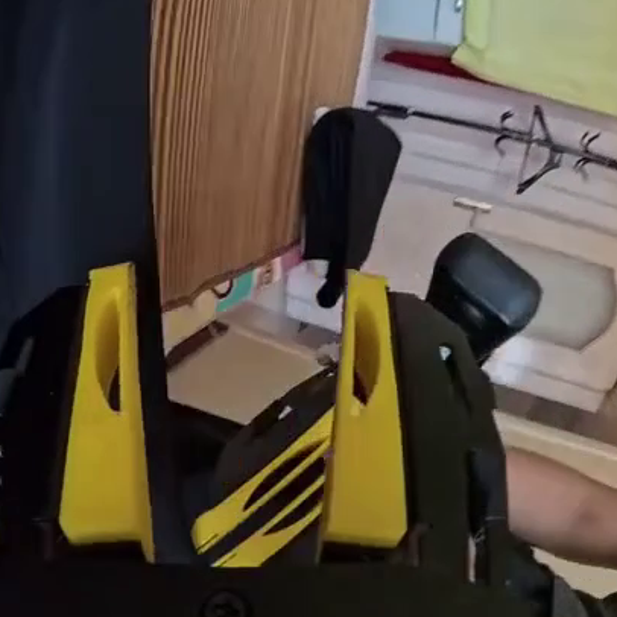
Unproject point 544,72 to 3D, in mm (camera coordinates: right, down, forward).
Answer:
(1145, -1065, 1666)

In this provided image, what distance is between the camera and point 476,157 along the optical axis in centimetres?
222.6

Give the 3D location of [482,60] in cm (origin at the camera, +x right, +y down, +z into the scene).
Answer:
(84.0, -111.6, 170.0)

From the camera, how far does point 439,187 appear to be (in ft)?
7.81

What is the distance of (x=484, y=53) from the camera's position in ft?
5.52

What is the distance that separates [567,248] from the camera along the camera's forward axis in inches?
87.43

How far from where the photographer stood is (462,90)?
2087 millimetres

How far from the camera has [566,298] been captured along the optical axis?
232.0cm

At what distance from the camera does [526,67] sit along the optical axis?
1676 mm

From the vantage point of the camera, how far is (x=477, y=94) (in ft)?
6.79

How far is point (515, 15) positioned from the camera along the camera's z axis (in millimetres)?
1562
